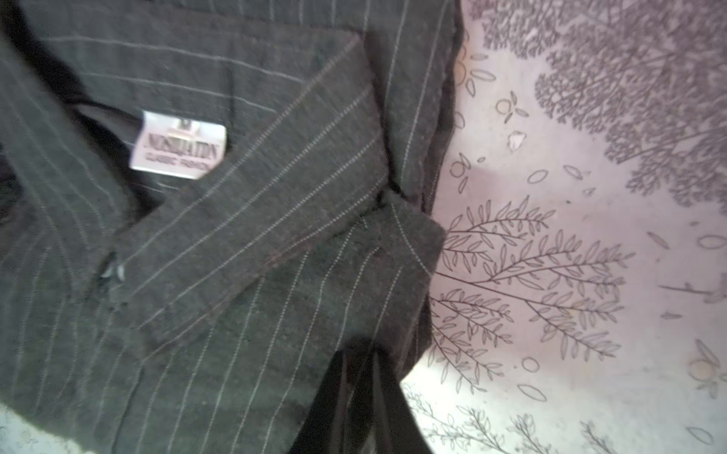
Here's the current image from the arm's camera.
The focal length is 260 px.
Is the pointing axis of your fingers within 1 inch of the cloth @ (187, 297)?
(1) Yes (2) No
2
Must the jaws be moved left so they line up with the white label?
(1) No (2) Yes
2
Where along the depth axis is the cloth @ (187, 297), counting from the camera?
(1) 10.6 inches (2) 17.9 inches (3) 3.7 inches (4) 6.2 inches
3
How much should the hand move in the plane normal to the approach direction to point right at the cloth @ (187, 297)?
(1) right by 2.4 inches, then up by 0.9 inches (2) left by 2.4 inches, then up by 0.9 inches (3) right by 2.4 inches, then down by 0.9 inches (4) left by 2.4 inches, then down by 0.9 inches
2
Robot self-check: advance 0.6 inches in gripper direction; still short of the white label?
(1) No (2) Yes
2
